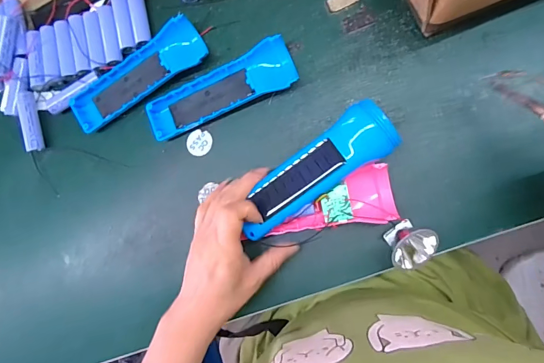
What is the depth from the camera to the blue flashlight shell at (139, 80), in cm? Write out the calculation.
Edge pixels: (74, 115), (199, 33)
Actual span parallel to the image plane ≈ 15.9 cm
Span in pixels = √((199 - 74)² + (115 - 33)²) = 149 px
Focal length ≈ 370 px
Depth = focal length × actual span / span in pixels = 370 × 15.9 / 149 = 39.5 cm
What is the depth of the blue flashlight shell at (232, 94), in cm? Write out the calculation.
Edge pixels: (148, 119), (291, 56)
Actual span parallel to the image plane ≈ 16.0 cm
Span in pixels = √((291 - 148)² + (119 - 56)²) = 156 px
Depth = focal length × actual span / span in pixels = 370 × 16.0 / 156 = 37.9 cm
